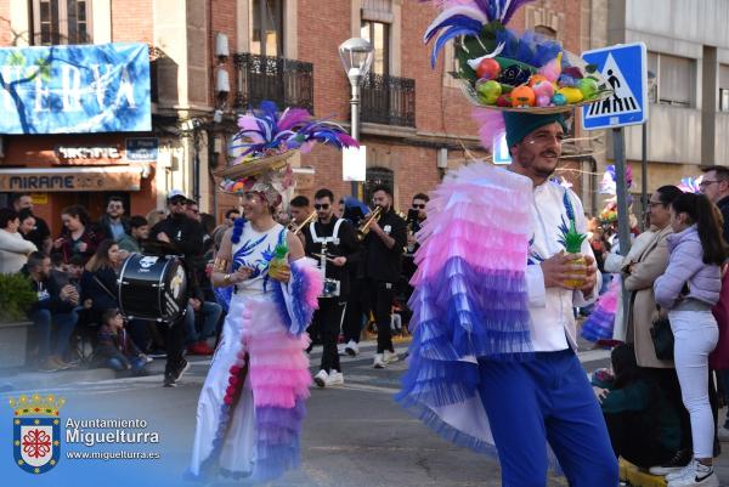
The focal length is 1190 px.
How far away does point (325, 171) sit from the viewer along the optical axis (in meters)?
25.5

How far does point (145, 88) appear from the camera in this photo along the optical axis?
2133cm

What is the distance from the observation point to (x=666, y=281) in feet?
23.4

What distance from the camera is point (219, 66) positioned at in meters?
22.8

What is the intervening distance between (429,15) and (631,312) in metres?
21.9

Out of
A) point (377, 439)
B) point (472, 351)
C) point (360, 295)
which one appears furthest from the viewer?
point (360, 295)

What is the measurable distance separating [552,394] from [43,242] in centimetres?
1111

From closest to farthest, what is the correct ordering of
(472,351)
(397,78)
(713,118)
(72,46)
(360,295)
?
(472,351), (360,295), (72,46), (397,78), (713,118)

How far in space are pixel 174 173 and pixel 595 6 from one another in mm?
16797

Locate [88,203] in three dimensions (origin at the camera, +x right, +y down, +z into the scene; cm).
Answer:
(-530, -77, 2270)

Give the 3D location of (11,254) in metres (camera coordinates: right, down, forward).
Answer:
(-3.74, 0.12, 12.55)

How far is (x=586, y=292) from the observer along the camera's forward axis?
4.75 m

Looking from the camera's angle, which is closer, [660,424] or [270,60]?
[660,424]

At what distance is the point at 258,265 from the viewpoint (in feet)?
23.6

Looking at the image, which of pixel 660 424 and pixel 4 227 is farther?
pixel 4 227

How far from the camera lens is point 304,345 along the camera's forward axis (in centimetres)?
728

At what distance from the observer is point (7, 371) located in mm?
12031

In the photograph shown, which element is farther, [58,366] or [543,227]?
[58,366]

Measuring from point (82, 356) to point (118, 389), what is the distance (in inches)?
67.7

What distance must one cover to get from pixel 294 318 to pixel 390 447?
170 centimetres

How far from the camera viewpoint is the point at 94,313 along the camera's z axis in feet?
41.8

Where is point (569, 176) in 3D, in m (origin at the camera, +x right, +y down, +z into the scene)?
(5.73, -1.87, 33.19)

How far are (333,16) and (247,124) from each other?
733 inches
